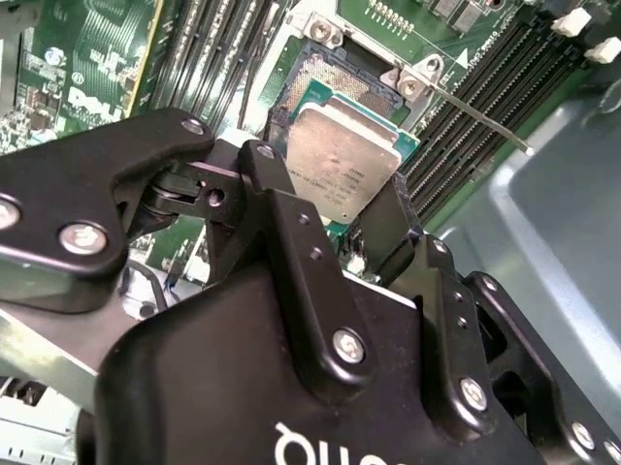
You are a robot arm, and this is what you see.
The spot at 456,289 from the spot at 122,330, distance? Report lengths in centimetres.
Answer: Around 8 cm.
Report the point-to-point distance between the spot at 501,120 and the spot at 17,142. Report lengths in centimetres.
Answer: 24 cm or so.
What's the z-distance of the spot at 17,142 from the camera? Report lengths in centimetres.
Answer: The camera is 20 cm from the spot at 17,142.
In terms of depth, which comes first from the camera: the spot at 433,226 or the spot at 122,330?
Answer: the spot at 122,330
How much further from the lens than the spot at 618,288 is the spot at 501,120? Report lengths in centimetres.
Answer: About 6 cm further away.
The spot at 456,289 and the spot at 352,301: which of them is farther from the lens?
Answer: the spot at 456,289
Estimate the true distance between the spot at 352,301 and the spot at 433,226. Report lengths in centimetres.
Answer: Roughly 16 cm.
